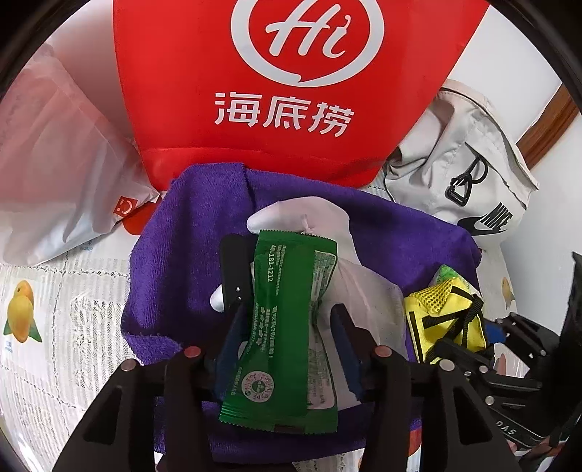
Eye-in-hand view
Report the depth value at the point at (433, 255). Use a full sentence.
From the lens, the point at (433, 255) is about 9 inches away.
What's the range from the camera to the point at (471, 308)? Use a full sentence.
The z-distance from the camera to the point at (471, 308) is 6 inches.
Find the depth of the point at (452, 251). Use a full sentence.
From the lens, the point at (452, 251) is about 9 inches away.
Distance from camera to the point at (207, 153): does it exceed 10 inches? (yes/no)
no
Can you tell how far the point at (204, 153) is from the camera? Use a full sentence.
In camera coordinates, the point at (204, 153) has a depth of 6 inches.
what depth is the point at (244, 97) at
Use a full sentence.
Seen from the camera, the point at (244, 97) lies at a depth of 5 inches.
